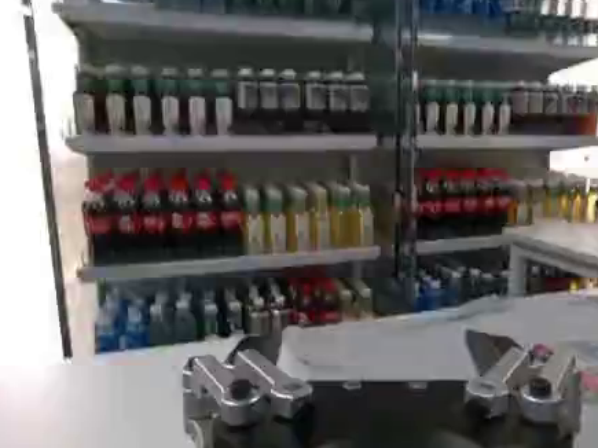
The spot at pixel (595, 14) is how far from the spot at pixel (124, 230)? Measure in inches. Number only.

72.5

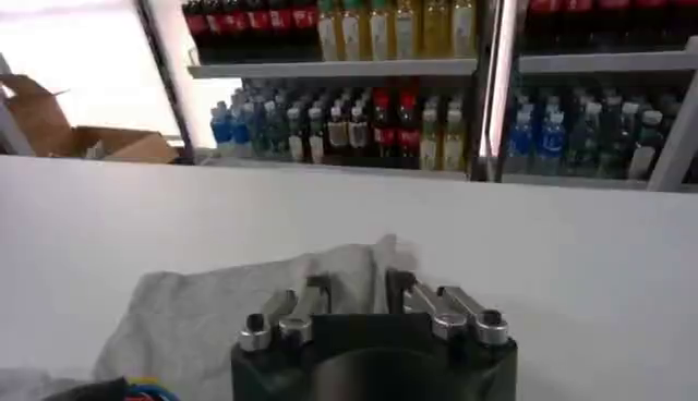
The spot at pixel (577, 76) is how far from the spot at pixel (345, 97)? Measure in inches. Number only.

23.8

